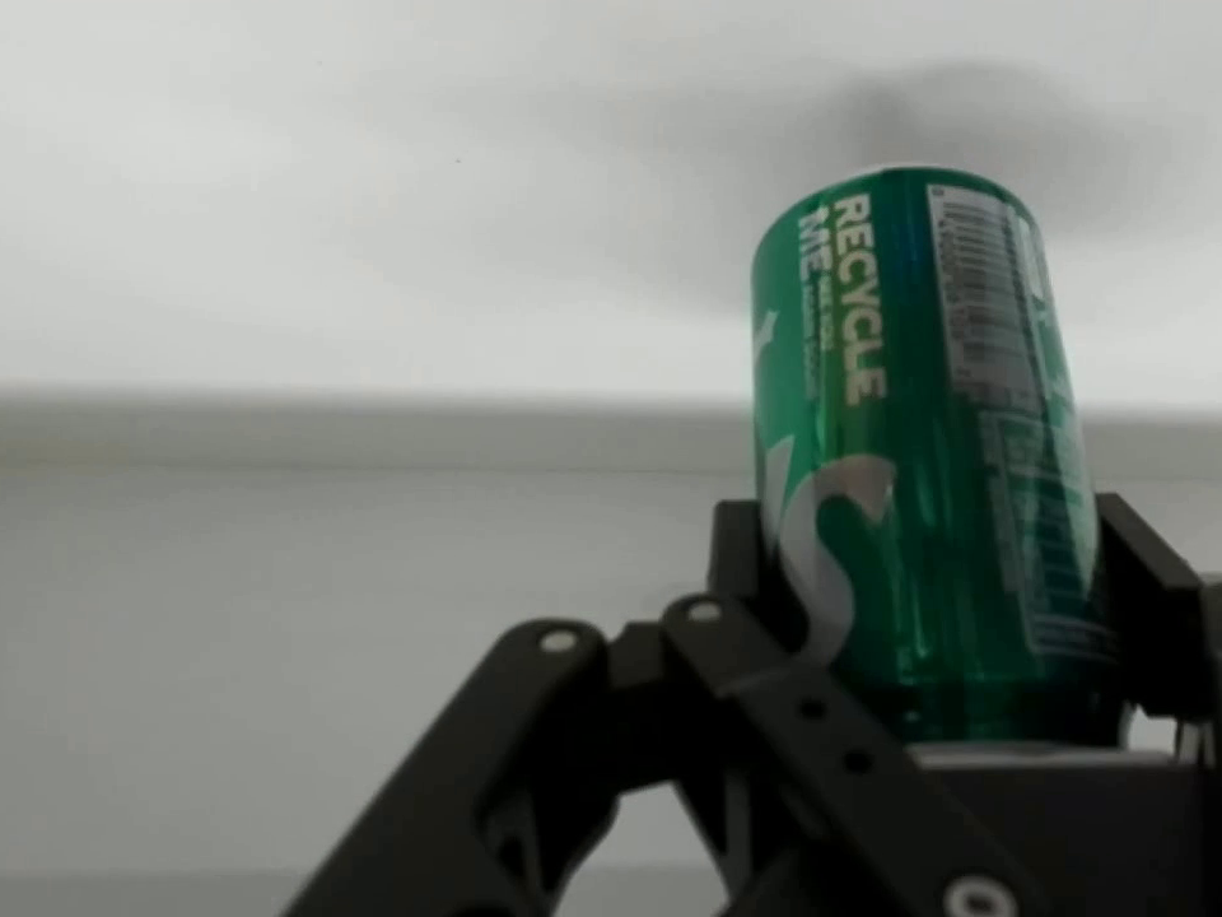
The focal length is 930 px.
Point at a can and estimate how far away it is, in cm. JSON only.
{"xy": [919, 368], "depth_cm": 14.6}
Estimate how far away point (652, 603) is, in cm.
46.5
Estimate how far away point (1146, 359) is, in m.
0.377
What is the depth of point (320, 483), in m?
0.468
